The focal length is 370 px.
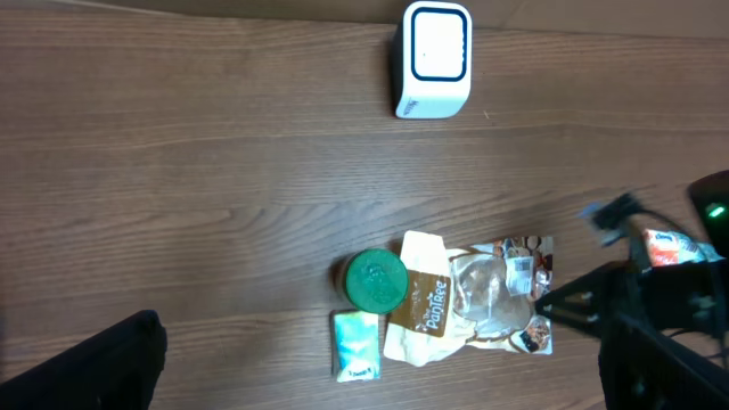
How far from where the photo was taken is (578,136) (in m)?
0.565

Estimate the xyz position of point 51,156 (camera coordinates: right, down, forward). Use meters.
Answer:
(-0.354, -0.055, 0.412)

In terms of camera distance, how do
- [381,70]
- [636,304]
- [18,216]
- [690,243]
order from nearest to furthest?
1. [636,304]
2. [18,216]
3. [381,70]
4. [690,243]

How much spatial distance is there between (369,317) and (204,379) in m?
0.194

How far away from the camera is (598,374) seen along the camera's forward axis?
19.74 inches

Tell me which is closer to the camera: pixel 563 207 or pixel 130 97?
pixel 130 97

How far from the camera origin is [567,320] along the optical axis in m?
0.366

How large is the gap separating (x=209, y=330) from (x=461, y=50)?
17.57 inches

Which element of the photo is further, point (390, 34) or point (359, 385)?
point (390, 34)

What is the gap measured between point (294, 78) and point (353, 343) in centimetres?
34.1

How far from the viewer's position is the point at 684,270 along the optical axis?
31.6 cm

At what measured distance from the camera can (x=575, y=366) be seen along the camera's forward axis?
0.497 meters

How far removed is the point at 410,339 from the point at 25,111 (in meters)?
0.512

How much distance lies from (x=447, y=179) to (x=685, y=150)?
0.432 m

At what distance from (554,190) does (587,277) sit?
225mm

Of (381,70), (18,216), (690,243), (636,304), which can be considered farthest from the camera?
(690,243)

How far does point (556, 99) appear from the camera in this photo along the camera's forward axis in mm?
569

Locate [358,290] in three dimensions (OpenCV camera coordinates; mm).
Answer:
(-8, 85, 370)

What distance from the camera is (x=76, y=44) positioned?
0.439 metres

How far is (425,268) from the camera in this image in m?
0.429

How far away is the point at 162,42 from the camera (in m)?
0.460

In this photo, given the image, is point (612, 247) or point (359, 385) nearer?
point (359, 385)

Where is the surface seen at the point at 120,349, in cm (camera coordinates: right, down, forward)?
(-5.2, 3.1, 7.8)
